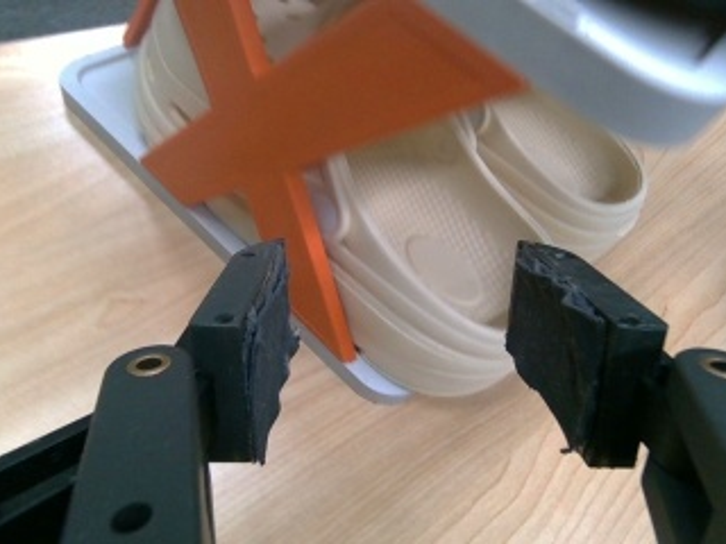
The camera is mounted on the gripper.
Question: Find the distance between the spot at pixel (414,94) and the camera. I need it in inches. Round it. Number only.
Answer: 5

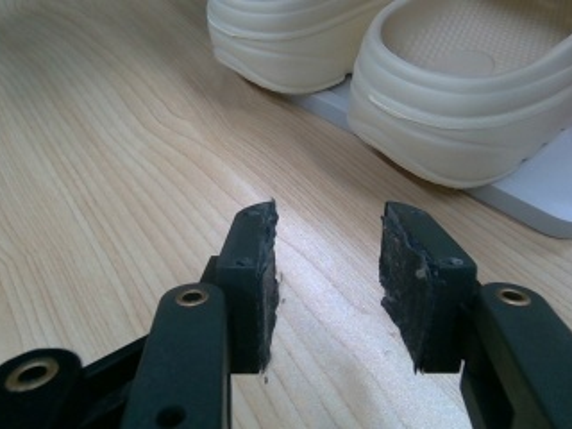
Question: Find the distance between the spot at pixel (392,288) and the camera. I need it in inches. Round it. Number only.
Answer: 4

